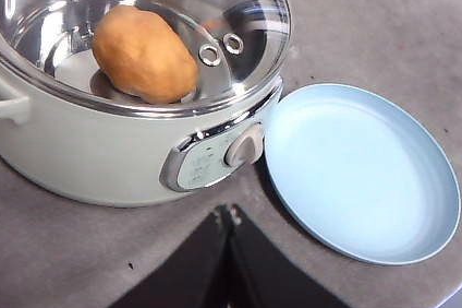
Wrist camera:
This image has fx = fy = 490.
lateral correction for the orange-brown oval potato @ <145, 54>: left
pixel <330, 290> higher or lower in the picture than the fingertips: lower
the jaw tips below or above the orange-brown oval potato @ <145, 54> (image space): below
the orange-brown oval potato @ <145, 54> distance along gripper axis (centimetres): 26
